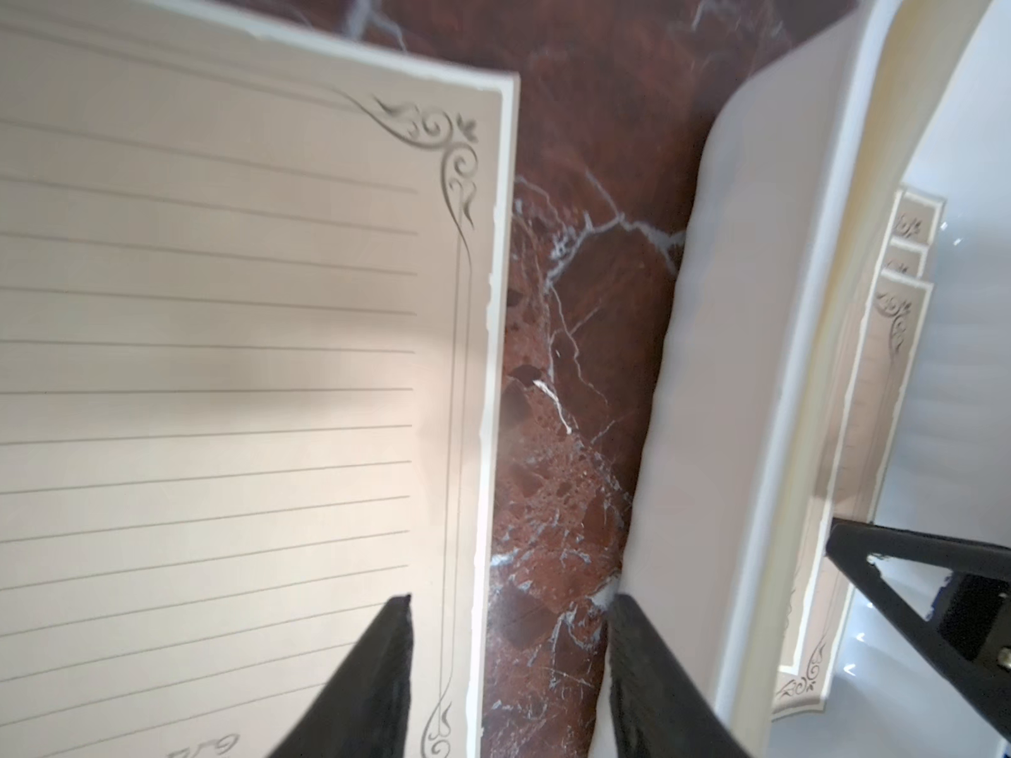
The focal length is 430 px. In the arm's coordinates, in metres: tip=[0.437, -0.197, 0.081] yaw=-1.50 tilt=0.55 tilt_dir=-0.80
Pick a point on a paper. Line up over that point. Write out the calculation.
Paper: pixel (207, 214)
Going straight down, the gripper lands at: (434, 505)
Error right in the picture ≈ -0.061 m
Error up in the picture ≈ 0.090 m
Picture right, in the arm's axes = (cos(yaw), sin(yaw)) = (cos(-1.50), sin(-1.50)) = (0.071, -0.997)
Picture up, in the arm's axes = (-sin(yaw), cos(yaw)) = (0.997, 0.071)
Move = error right · picture right + error up · picture up = -0.061 · (0.071, -0.997) + 0.090 · (0.997, 0.071) = (0.085, 0.067) m
Goal = tip + move = (0.437, -0.197) + (0.085, 0.067) = (0.522, -0.130) m
Distance to move = √(0.085² + 0.067²) = 0.108 m
Already lined up (within 0.02 m)? 0.108 ≥ 0.02, so no
